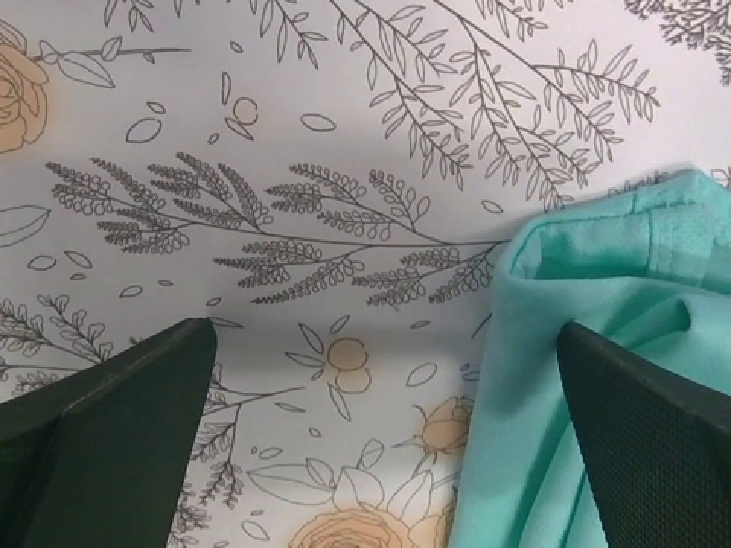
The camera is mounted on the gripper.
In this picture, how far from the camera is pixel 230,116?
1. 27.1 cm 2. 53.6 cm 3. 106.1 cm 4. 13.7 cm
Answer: 4
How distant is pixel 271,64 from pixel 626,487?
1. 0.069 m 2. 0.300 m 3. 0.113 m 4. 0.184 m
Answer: 3
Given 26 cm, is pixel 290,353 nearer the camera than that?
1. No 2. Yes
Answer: 2
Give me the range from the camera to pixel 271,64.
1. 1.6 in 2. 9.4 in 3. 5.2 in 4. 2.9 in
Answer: 3
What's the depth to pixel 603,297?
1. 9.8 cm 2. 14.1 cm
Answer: 2
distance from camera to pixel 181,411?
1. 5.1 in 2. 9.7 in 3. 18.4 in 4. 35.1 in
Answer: 1
